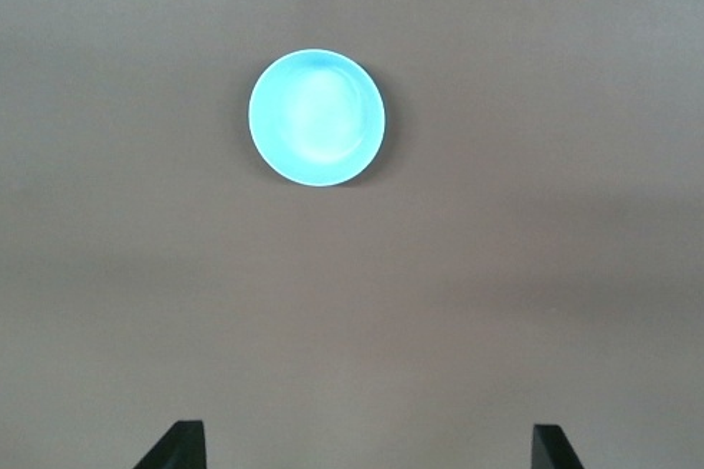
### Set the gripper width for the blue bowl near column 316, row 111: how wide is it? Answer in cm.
~12.4 centimetres

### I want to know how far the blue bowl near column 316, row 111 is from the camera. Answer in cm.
~53.0 centimetres

